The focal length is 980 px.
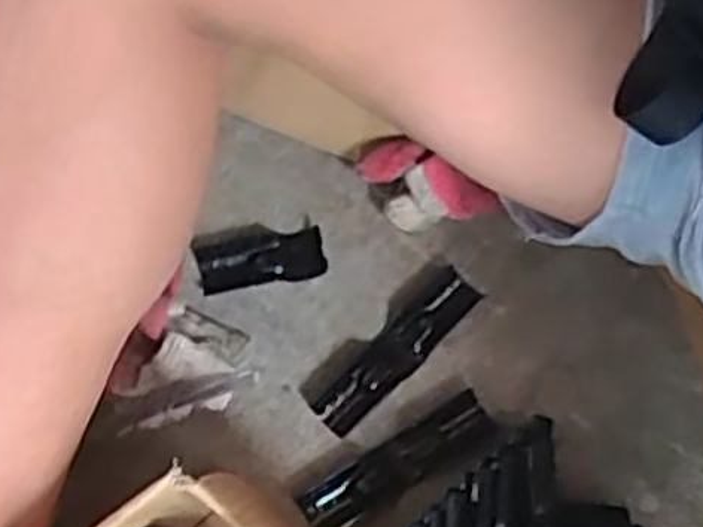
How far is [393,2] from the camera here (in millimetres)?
439

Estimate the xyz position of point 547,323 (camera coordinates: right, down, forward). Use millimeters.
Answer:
(129, 40, 639)

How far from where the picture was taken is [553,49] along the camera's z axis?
457 mm

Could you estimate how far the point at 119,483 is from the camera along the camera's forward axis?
60.3cm

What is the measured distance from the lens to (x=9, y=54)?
43.3cm

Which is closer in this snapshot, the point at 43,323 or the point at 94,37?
the point at 94,37

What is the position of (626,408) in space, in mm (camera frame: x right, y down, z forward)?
(178, 94, 621)

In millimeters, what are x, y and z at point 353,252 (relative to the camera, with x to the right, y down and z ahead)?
(2, -6, 651)

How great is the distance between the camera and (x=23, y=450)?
492 mm

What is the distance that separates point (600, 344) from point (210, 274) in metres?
0.26

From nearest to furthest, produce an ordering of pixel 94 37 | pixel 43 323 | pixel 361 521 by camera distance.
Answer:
pixel 94 37, pixel 43 323, pixel 361 521

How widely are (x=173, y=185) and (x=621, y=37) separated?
0.22 m

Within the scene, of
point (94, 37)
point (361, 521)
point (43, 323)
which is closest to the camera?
point (94, 37)

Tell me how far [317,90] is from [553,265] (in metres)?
0.19

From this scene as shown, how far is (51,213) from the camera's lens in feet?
1.47

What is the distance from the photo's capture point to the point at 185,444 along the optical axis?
615 mm

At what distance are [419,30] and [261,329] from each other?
0.26 m

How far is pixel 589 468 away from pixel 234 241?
0.889 feet

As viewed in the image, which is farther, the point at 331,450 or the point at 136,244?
the point at 331,450

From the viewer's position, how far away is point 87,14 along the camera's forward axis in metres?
0.42

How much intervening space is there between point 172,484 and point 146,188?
144 millimetres

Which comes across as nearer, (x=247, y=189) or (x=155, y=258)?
(x=155, y=258)

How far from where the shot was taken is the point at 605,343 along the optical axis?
25.06 inches
